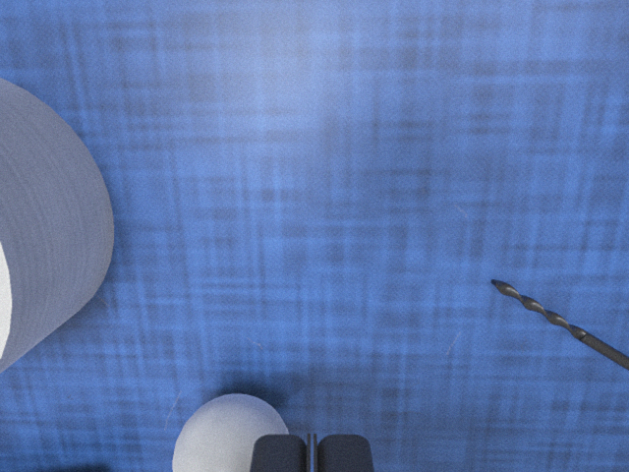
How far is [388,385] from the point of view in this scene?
15.7cm

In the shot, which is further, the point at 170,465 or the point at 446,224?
the point at 170,465

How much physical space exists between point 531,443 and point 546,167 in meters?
0.11

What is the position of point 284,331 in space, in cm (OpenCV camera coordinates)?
(-1.1, 3.5, 15.3)

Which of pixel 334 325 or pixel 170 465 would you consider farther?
pixel 170 465

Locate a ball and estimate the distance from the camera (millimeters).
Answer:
(225, 434), 131 millimeters

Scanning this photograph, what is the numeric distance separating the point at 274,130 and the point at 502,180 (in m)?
0.07

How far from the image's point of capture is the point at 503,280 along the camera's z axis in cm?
14.3

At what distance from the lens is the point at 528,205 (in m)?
0.14

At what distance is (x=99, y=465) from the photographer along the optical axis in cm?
17.5

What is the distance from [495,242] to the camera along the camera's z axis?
5.47 inches

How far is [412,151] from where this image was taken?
0.13 meters

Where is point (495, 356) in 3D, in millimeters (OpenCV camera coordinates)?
(65, 43, 151)

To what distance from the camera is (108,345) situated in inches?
6.21

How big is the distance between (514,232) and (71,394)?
0.17 metres

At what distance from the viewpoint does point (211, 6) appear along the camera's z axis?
4.82 inches

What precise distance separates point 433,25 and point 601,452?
0.546ft

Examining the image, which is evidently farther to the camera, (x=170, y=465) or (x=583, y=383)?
(x=170, y=465)
